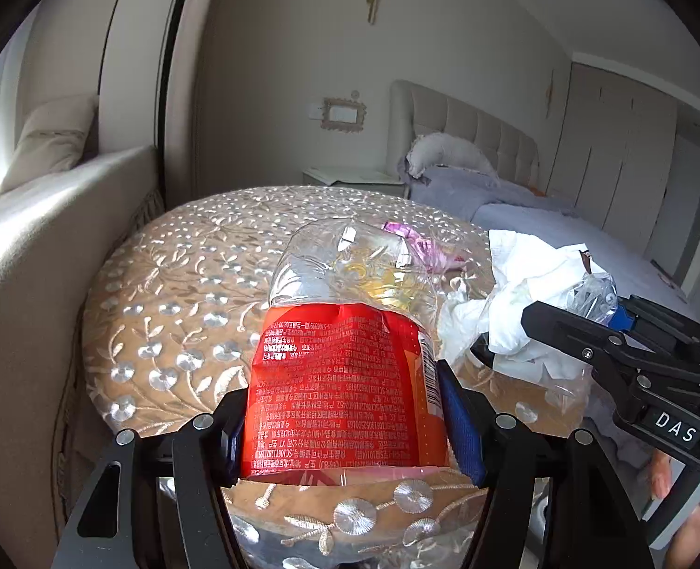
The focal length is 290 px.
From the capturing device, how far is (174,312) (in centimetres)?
24.8

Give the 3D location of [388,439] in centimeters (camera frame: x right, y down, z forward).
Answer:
(1.0, 4.1, 6.7)

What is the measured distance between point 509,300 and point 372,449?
0.103 meters

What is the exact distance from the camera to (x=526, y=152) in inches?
84.63

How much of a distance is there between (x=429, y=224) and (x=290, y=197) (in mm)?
311

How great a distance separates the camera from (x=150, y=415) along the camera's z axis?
0.153 m

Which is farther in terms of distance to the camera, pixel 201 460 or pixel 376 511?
pixel 376 511

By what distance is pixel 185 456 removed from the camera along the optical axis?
5.4cm

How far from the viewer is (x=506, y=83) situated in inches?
67.61

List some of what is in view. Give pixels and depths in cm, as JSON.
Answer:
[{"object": "red label", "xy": [332, 384], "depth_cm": 7.4}, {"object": "round table", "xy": [164, 274], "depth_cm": 30.1}]

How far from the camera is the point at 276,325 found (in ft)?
0.301

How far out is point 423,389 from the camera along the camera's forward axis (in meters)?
0.084

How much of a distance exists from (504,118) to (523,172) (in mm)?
578

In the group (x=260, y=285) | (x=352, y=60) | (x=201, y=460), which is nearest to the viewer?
(x=201, y=460)

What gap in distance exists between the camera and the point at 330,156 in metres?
1.539

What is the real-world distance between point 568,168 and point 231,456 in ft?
12.701

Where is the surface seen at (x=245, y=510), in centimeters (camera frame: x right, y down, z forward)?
(-6.1, 12.9, 11.8)

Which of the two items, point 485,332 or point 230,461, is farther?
point 485,332
